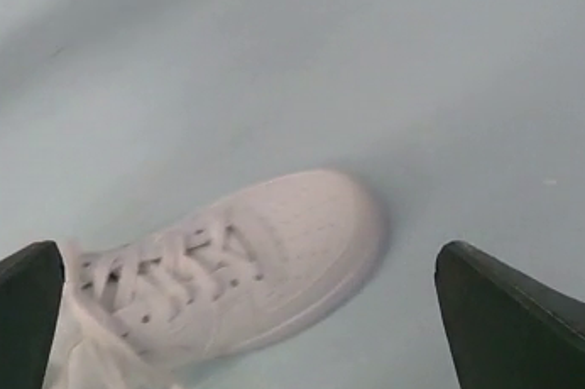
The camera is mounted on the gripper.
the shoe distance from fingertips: 0.208 meters
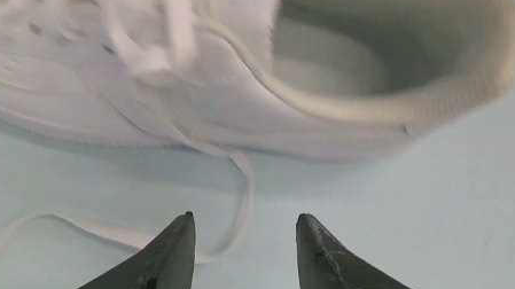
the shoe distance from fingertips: 0.064 meters
